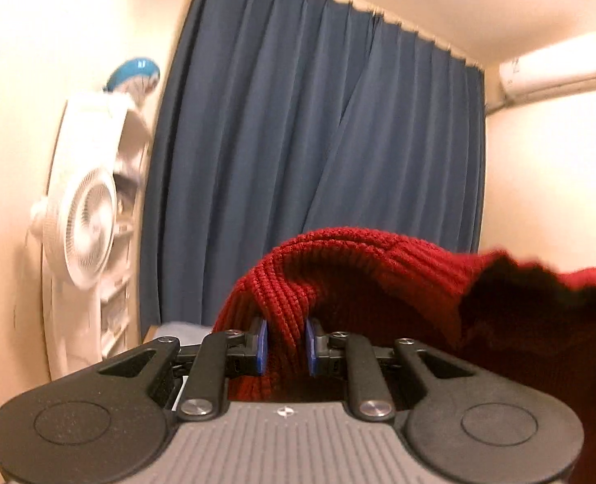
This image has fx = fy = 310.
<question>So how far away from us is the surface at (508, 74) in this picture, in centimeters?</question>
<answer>The distance between the lens and the surface at (508, 74) is 149.3 cm.</answer>
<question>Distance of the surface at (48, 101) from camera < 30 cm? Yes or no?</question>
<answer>No.</answer>
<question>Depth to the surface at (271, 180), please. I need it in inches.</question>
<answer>Looking through the camera, the surface at (271, 180) is about 57.4 in away.</answer>
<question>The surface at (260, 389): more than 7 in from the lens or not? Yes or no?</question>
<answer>No.</answer>
